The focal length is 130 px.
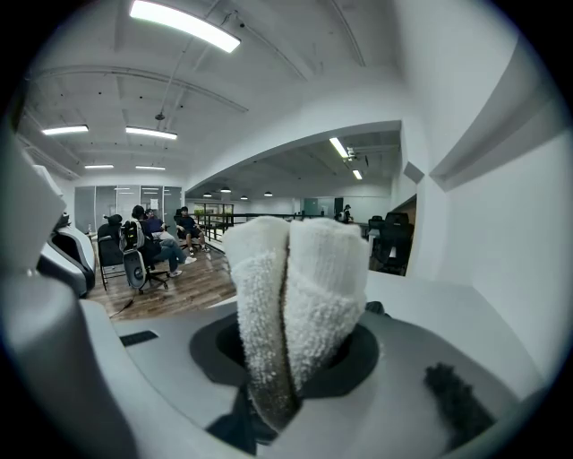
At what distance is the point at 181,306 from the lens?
1.21 m

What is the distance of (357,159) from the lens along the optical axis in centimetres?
347.9

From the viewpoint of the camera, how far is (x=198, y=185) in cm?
444.4

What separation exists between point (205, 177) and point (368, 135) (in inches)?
196.49

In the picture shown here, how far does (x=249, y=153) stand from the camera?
239.7 centimetres

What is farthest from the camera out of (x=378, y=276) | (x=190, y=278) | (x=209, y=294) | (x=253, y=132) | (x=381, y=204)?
(x=381, y=204)

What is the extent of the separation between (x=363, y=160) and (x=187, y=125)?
5.39 m

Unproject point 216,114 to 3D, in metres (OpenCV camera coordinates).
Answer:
(-1.867, -3.001, 2.570)

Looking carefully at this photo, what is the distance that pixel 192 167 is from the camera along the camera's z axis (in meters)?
4.74

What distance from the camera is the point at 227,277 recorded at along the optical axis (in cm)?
206.9

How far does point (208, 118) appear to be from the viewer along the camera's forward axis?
270.2 centimetres

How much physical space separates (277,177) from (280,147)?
3710mm

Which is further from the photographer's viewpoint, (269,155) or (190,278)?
(269,155)

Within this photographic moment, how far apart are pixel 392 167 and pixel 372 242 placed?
3.49m

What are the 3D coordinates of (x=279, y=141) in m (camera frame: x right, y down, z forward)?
(-0.148, -1.449, 1.935)

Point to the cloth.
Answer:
(295, 296)

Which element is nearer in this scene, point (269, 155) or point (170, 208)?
point (269, 155)

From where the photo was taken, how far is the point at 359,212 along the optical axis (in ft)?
17.47
